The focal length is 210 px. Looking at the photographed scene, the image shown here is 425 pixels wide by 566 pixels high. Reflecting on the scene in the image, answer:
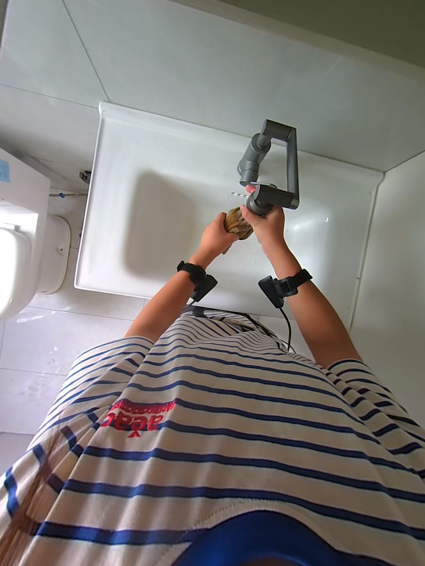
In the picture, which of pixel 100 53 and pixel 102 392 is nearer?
pixel 102 392

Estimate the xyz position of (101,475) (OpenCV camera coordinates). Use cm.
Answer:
(-7.8, 13.6, 14.5)

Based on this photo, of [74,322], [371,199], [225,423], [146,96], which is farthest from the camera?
[74,322]

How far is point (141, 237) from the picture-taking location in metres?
0.585

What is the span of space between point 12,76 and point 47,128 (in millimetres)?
213

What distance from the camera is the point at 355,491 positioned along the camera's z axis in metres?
0.147

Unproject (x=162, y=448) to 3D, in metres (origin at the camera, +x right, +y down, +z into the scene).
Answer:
(-0.037, 0.124, 0.154)

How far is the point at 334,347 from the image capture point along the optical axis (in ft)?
1.126

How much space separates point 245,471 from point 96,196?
2.043 ft

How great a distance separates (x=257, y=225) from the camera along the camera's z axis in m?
0.409

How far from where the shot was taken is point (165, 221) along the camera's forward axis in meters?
0.628

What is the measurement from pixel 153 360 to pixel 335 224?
0.636 metres

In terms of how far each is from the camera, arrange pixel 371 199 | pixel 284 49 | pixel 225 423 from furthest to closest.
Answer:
pixel 371 199 → pixel 284 49 → pixel 225 423

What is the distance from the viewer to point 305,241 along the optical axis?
2.221ft

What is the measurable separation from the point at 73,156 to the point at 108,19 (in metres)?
0.978

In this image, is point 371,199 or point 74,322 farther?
point 74,322

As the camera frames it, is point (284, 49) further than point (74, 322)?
No

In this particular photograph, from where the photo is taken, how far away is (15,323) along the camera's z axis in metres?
1.238

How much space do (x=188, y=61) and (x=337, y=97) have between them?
0.328 metres

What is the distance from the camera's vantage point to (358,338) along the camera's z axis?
0.663 metres

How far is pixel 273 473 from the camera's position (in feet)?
0.490

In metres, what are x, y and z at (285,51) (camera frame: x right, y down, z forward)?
(0.140, -0.445, 0.397)

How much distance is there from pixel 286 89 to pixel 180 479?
0.673 metres
